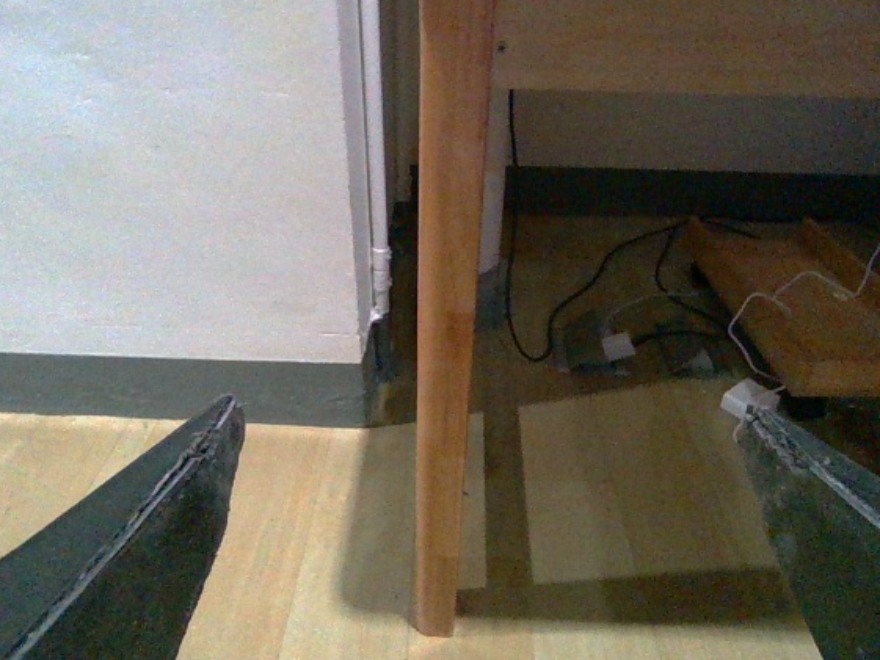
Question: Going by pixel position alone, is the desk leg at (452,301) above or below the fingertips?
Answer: above

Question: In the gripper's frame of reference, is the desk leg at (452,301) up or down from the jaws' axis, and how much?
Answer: down 0.147 meters

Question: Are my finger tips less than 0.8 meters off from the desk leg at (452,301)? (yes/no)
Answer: yes

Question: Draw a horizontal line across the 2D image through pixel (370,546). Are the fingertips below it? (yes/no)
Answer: no

